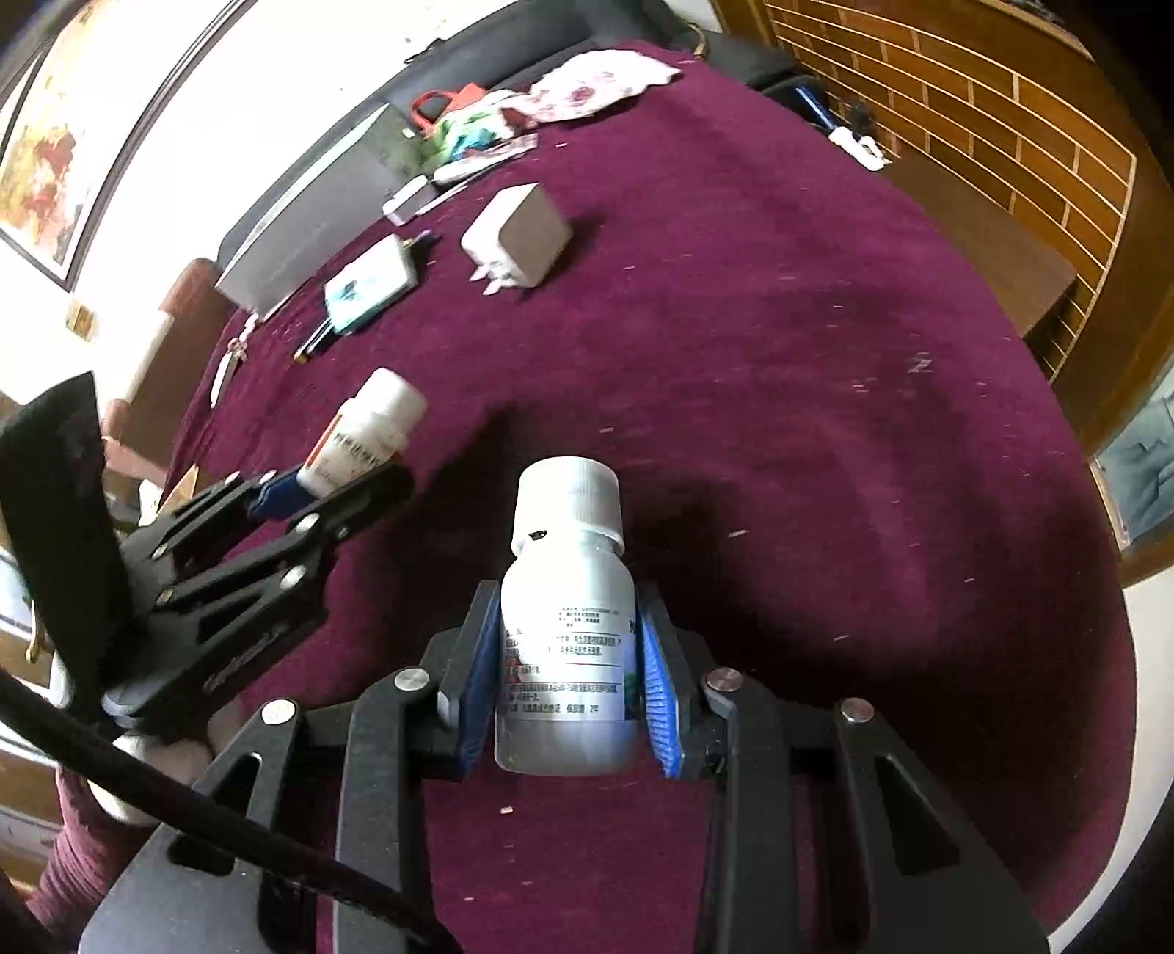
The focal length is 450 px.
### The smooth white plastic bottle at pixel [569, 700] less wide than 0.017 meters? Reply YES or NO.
NO

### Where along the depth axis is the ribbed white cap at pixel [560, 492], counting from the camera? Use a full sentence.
From the viewpoint of this photo, the ribbed white cap at pixel [560, 492] is 11.3 centimeters away.

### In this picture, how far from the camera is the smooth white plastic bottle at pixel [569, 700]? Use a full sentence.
The smooth white plastic bottle at pixel [569, 700] sits 8.7 centimeters from the camera.

